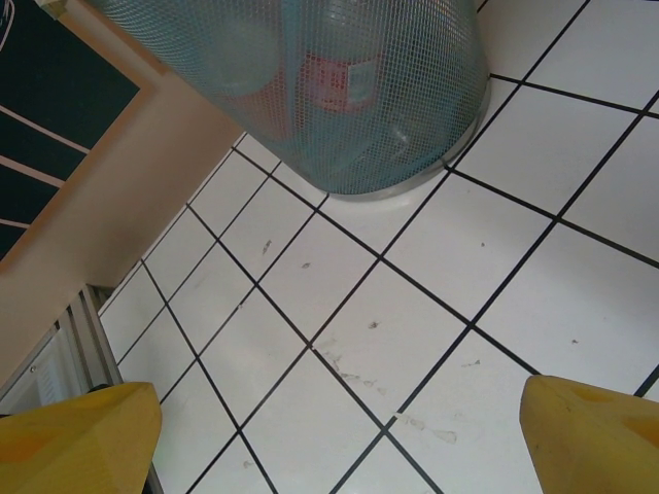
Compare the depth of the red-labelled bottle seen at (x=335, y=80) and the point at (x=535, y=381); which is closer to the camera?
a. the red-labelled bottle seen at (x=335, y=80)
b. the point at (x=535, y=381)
b
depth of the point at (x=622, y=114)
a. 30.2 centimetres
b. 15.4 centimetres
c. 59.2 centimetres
a
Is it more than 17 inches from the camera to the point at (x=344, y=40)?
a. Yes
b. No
b
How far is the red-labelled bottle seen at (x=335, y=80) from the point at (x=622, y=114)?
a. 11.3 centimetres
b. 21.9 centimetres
b
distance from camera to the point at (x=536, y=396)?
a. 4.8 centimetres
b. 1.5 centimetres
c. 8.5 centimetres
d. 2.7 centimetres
c
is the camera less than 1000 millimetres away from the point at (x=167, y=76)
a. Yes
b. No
a
